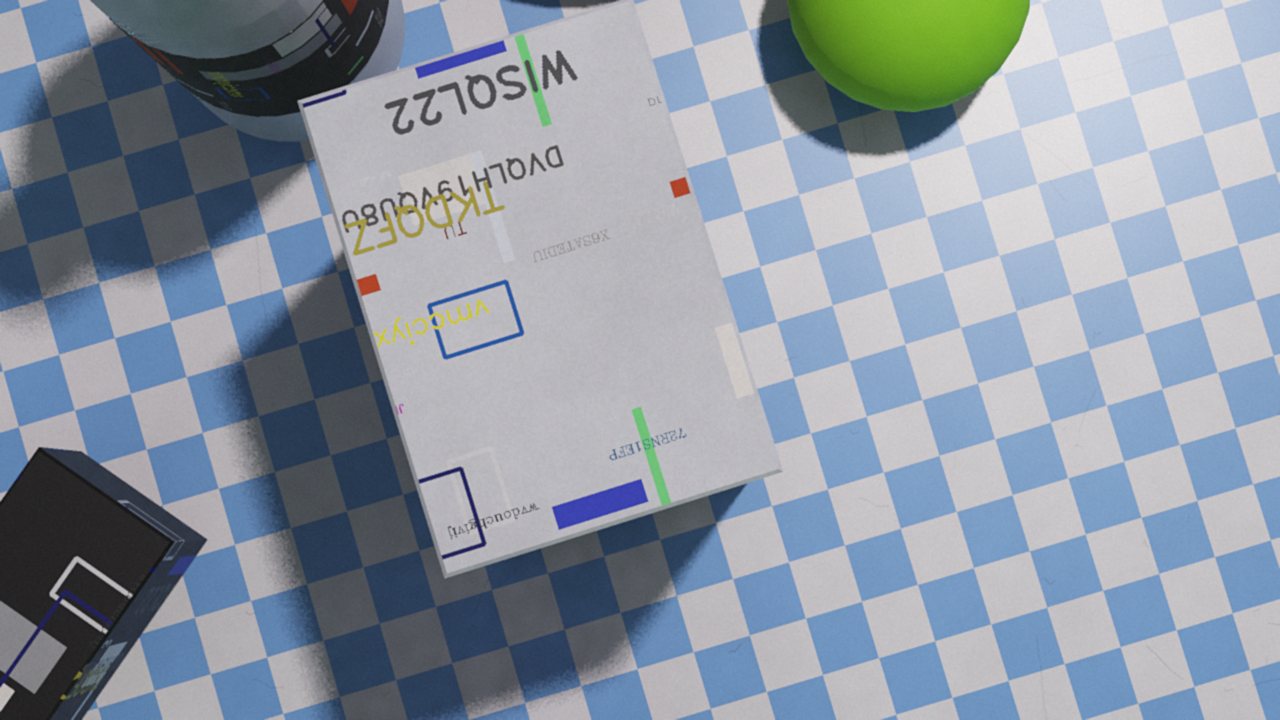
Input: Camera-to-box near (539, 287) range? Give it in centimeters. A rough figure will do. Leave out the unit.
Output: 46
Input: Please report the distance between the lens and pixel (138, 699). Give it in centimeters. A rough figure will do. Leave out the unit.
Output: 61
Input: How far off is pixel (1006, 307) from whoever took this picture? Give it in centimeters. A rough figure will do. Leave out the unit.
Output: 62
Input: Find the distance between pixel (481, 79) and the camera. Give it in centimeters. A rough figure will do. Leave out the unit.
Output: 46
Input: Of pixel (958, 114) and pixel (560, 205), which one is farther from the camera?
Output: pixel (958, 114)
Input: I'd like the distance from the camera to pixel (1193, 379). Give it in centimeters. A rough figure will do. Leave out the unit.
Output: 62
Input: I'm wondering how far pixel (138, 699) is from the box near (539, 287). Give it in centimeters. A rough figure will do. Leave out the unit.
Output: 21
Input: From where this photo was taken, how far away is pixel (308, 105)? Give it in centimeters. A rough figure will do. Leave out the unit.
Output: 46
